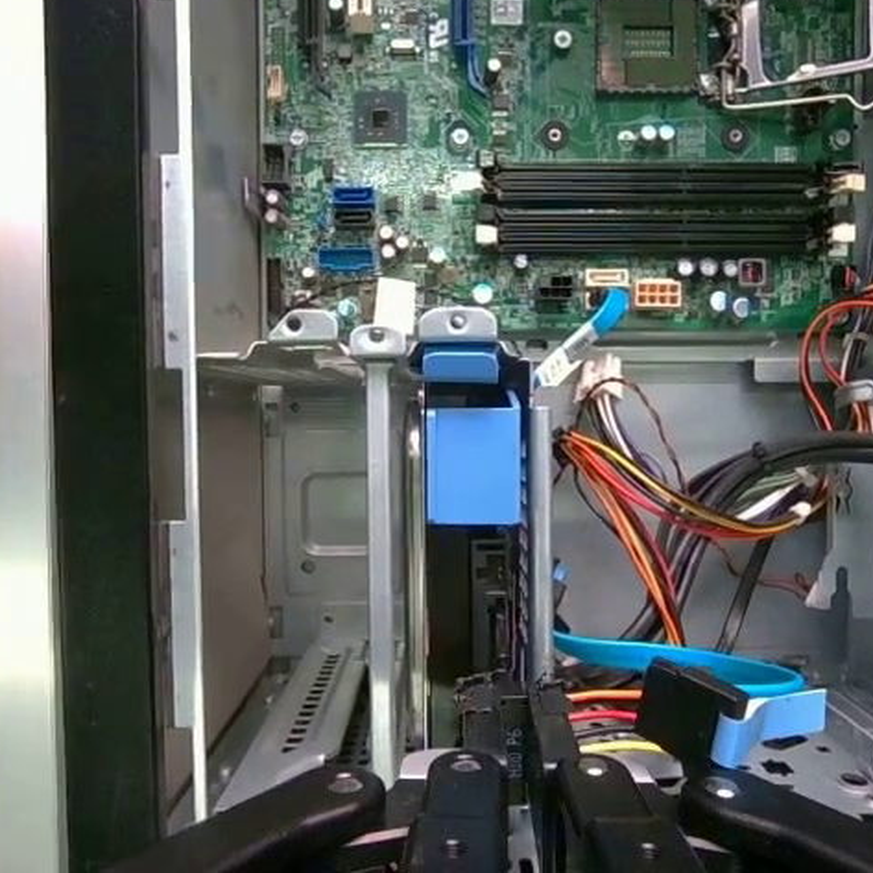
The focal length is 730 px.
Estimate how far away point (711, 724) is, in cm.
14.3
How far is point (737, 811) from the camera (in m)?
0.10
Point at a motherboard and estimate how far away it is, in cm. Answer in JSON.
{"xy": [525, 152], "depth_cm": 30.0}
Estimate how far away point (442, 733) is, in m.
0.17
